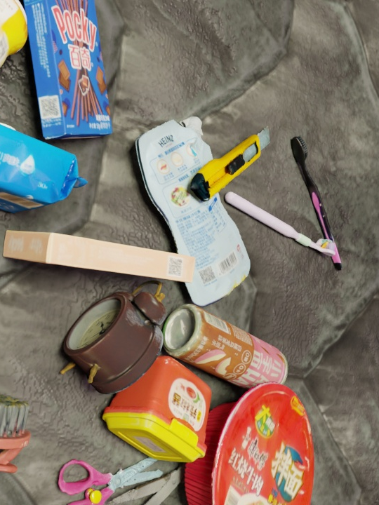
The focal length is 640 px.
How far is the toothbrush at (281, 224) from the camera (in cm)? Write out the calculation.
Edge pixels: (224, 197), (338, 253)
Actual span across the view ≈ 15.1 cm
Apparent span = √((338 − 224)² + (253 − 197)²) = 127 px
Depth = focal length × actual span / apparent span = 640 × 15.1 / 127 = 76.1 cm
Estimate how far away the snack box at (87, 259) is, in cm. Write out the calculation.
Edge pixels: (3, 242), (194, 267)
Actual span across the view ≈ 17.4 cm
Apparent span = √((194 − 3)² + (267 − 242)²) = 193 px
Depth = focal length × actual span / apparent span = 640 × 17.4 / 193 = 57.7 cm
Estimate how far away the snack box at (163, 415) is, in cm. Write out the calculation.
Edge pixels: (118, 392), (203, 456)
Actual span across the view ≈ 10.5 cm
Apparent span = √((203 − 118)² + (456 − 392)²) = 106 px
Depth = focal length × actual span / apparent span = 640 × 10.5 / 106 = 63.4 cm
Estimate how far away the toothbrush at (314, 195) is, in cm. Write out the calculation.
Edge pixels: (295, 136), (335, 268)
Actual span across the view ≈ 17.4 cm
Apparent span = √((335 − 295)² + (268 − 136)²) = 138 px
Depth = focal length × actual span / apparent span = 640 × 17.4 / 138 = 80.7 cm
